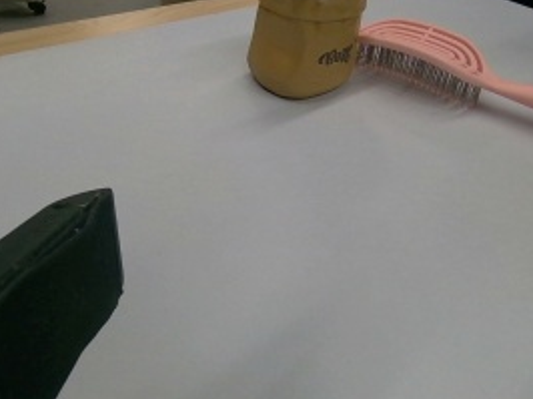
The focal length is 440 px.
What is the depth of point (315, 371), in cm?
16.9
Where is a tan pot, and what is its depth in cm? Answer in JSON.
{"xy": [303, 47], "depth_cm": 30.0}
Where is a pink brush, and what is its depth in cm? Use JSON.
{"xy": [409, 49], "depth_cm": 33.8}
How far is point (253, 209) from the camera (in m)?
0.235
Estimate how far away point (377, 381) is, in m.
0.168
